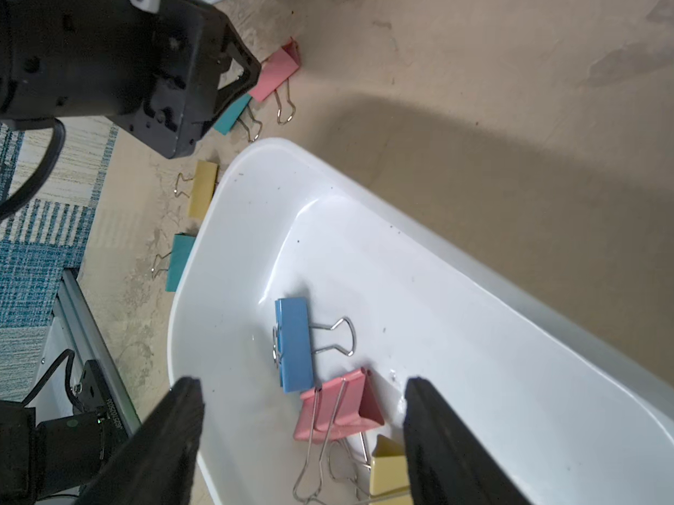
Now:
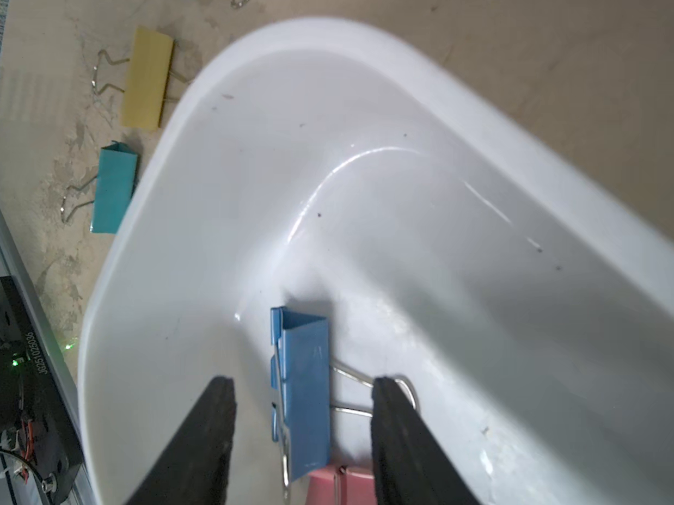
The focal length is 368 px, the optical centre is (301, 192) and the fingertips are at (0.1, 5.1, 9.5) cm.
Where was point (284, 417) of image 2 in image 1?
[283, 367]
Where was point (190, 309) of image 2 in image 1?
[228, 307]
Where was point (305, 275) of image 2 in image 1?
[292, 277]
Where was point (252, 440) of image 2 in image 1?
[268, 394]
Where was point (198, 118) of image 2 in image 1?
[228, 187]
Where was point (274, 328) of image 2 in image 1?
[277, 311]
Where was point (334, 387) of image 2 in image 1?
[313, 340]
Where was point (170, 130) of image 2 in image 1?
[213, 200]
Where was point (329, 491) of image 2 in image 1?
[312, 403]
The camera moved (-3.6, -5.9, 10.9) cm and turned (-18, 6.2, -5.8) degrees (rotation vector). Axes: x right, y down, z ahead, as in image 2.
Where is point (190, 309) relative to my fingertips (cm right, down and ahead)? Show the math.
Same point in image 1: (228, 307)
Lens distortion: small
With the camera's turn undone = (228, 307) rotated by (18, -6.2, 5.8) degrees = (184, 180)
Disparity in y = 180 - 309 = -129 px
Pixels from centre = 180 - 192 = -12 px
Depth = (focal length * move down - pixels from centre * move ahead) / disparity = (368 * (-5.9) - (-12) * 10.9) / (-129) = (-2171.2 - (-130.8)) / (-129) = -2040.4 / (-129) = 15.8 cm
Right of the camera ≈ -4.8 cm
Down from the camera ≈ 4.7 cm
Offset = (right, down, depth) - fingertips = (-4.8, 4.7, 15.8) - (0.1, 5.1, 9.5) = (-4.9, -0.4, 6.3) cm
Between the fingers? no
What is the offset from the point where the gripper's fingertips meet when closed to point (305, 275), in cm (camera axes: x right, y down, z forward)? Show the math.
Same point in image 1: (292, 277)
Lens distortion: small
With the camera's turn undone = (292, 277) rotated by (18, -6.2, 5.8) degrees = (250, 157)
Disparity in y = 157 - 275 = -118 px
Pixels from centre = 157 - 192 = -35 px
Depth = (focal length * move down - pixels from centre * move ahead) / disparity = (368 * (-5.9) - (-35) * 10.9) / (-118) = (-2171.2 - (-381.5)) / (-118) = -1789.7 / (-118) = 15.2 cm
Right of the camera ≈ 0.2 cm
Down from the camera ≈ 3.2 cm
Offset = (right, down, depth) - fingertips = (0.2, 3.2, 15.2) - (0.1, 5.1, 9.5) = (0.1, -1.9, 5.7) cm
Between the fingers? no
